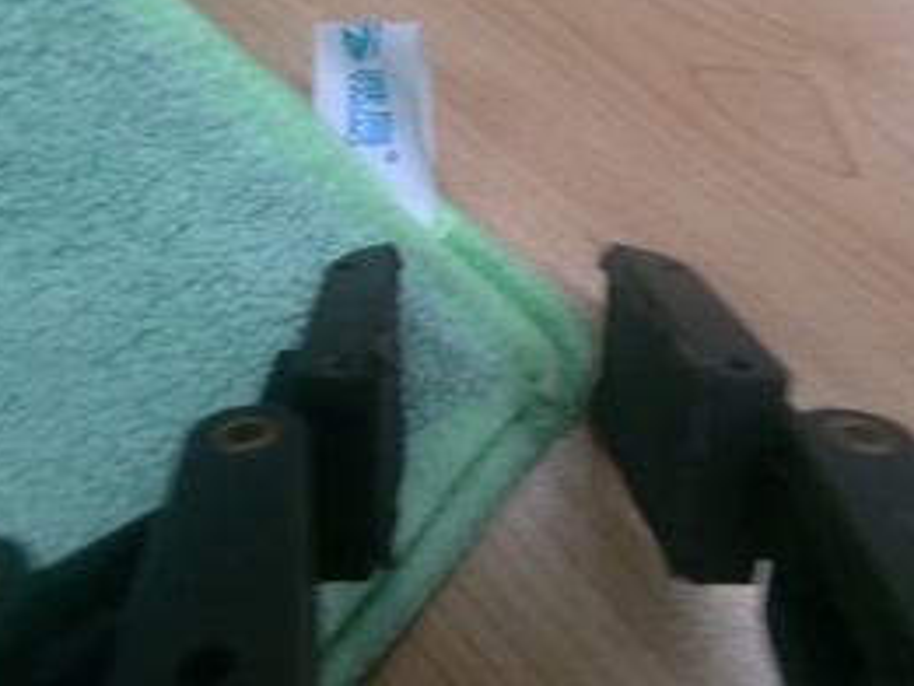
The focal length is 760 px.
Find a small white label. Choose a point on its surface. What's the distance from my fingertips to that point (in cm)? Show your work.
Where the fingertips would meet: at (496, 309), depth ≈ 11.2 cm
Small white label: at (379, 110), depth ≈ 9.8 cm
Forward = object depth - fingertip depth = 9.8 - 11.2 = -1.4 cm
Right of the fingertips ≈ -1.6 cm
Down from the fingertips ≈ -2.6 cm
Distance = √(forward² + right² + down²) = √((-1.4)² + (-1.6)² + (-2.6)²) = 3.4 cm
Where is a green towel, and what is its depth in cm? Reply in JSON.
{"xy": [12, 302], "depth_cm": 9.0}
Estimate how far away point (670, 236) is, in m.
0.12
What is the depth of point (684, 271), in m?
0.09
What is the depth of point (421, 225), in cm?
9.4
